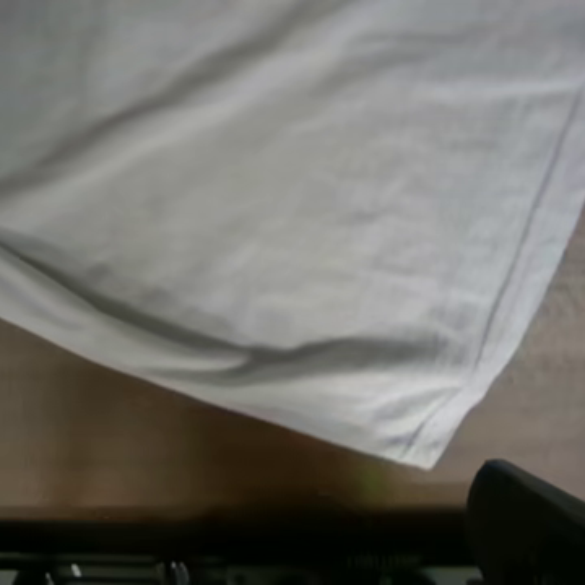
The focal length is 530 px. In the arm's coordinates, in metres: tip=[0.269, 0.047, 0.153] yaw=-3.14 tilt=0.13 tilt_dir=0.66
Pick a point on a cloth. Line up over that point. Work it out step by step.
Cloth: pixel (251, 192)
Spot straight below the gripper: (263, 192)
Offset right in the picture ≈ -0.005 m
Offset up in the picture ≈ -0.001 m
Picture right, in the arm's axes = (cos(yaw), sin(yaw)) = (cos(-3.14), sin(-3.14)) = (-1.000, -0.002)
Picture up, in the arm's axes = (-sin(yaw), cos(yaw)) = (0.002, -1.000)
Move = offset right · picture right + offset up · picture up = -0.005 · (-1.000, -0.002) + (-0.001) · (0.002, -1.000) = (0.005, 0.001) m
Goal = tip + move = (0.269, 0.047) + (0.005, 0.001) = (0.274, 0.048) m
Length of the move = √(0.005² + 0.001²) = 0.005 m
Lined up before the move (within 0.02 m)? 0.005 < 0.02, so yes
